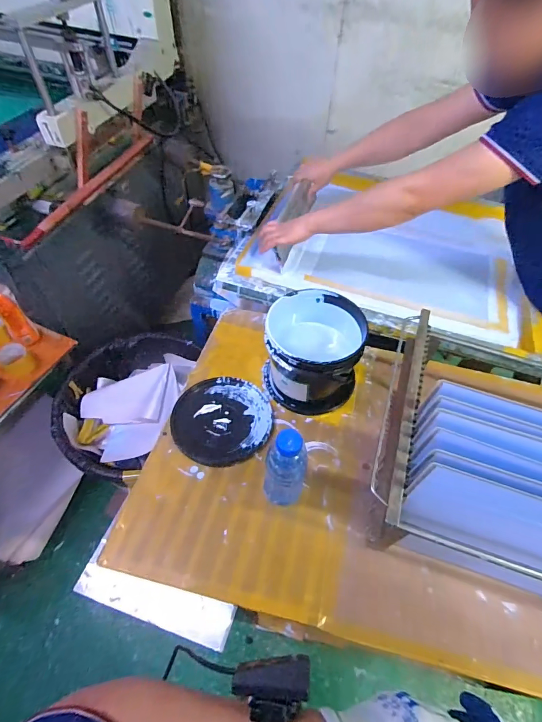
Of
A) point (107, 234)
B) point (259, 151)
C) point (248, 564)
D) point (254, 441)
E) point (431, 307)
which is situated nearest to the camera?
point (248, 564)

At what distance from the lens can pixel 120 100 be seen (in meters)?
1.20

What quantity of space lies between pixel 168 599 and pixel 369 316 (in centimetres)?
119.8

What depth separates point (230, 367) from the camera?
3.037ft

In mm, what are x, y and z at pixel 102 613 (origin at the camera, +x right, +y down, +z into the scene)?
(-580, 878, 1254)

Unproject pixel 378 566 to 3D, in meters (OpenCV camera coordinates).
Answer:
(0.195, 0.371, 0.634)

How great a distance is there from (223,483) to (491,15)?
0.98 metres

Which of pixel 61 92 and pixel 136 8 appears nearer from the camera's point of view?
pixel 136 8

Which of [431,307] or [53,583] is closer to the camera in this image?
[431,307]

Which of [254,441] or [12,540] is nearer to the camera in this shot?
[254,441]

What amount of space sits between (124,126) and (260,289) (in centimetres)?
83.0

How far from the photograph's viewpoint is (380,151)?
120.5 cm

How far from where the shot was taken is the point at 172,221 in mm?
1860

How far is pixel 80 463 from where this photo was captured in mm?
1002

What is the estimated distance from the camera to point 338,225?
0.91 m

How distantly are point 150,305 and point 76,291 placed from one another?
445 mm

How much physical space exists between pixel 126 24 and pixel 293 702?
1.81m

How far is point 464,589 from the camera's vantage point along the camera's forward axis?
0.61 metres

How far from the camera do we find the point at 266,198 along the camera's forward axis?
4.121 feet

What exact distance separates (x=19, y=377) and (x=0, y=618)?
807mm

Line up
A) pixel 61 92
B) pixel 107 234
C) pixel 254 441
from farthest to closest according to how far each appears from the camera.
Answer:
pixel 61 92, pixel 107 234, pixel 254 441

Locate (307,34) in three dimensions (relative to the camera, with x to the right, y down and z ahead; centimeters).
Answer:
(15.6, -135.2, 159.6)

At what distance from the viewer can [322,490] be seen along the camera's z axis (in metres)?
0.71
